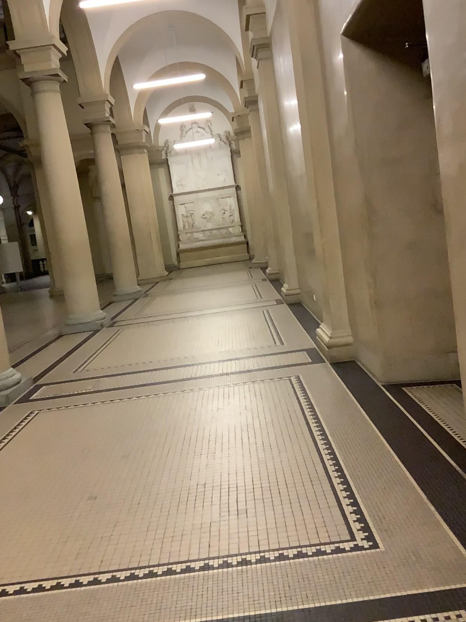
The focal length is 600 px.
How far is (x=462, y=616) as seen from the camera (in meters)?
2.09

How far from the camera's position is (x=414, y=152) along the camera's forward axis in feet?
14.9

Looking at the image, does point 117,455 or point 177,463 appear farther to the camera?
point 117,455

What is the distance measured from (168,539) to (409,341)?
270 centimetres

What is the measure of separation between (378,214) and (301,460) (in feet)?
6.81

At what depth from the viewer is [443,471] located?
3135 millimetres

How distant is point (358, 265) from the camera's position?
4937mm

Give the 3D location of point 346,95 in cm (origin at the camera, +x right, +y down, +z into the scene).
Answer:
(88, -166, 457)

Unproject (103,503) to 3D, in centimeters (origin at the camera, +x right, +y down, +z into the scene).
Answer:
(-71, 105, 333)

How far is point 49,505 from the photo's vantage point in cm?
338

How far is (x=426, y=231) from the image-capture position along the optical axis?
465cm

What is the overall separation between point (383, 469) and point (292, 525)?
0.72m

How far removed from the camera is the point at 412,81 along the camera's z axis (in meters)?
4.40

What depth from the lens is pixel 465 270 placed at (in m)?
2.72

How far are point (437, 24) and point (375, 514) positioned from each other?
219 cm

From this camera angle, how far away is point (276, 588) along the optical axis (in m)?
2.36

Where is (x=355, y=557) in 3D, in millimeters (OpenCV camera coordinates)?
(497, 997, 2497)

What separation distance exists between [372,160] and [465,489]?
8.46 ft

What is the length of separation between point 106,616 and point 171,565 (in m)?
0.37
